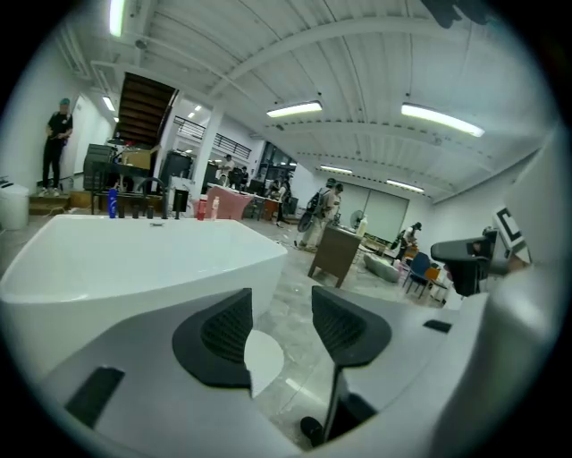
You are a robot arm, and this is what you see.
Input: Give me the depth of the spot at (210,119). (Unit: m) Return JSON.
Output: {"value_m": 2.381}
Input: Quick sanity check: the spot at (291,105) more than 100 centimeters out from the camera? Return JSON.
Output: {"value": true}
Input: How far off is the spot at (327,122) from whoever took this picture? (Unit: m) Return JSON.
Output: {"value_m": 2.527}
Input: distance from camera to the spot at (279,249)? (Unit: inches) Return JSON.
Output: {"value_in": 37.9}
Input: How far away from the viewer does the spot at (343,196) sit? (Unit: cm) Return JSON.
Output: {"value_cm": 487.6}
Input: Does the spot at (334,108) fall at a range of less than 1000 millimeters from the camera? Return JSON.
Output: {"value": false}
